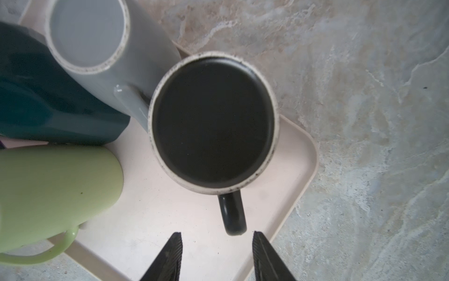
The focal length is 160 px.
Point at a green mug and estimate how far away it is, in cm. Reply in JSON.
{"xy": [61, 183], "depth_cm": 12.8}
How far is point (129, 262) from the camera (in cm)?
20.1
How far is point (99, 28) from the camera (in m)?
0.090
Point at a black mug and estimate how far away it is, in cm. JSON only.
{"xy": [214, 117], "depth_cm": 9.5}
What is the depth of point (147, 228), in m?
0.198
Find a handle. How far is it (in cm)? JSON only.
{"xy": [231, 204], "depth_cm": 10.8}
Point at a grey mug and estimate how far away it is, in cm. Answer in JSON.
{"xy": [111, 47], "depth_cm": 9.0}
